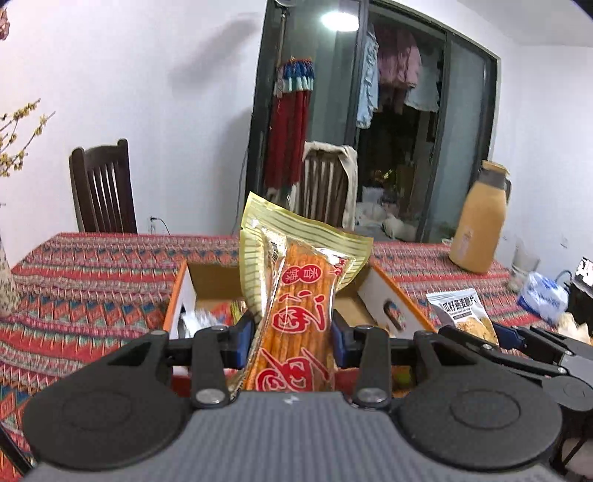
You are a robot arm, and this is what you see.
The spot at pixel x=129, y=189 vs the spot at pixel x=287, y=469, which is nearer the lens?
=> the spot at pixel x=287, y=469
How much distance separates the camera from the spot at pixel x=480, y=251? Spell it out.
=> sixty-five centimetres
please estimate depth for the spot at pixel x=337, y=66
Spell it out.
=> one hundred eighty-one centimetres
